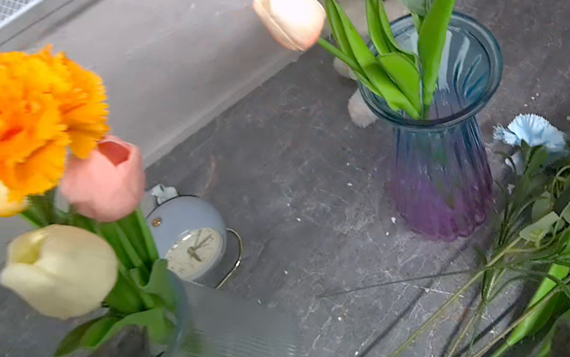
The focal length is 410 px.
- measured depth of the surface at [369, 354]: 41.4 cm
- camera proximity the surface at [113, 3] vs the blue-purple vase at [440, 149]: the blue-purple vase at [440, 149]
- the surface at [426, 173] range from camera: 33.4 cm
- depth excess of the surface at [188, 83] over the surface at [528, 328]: 26.4 cm
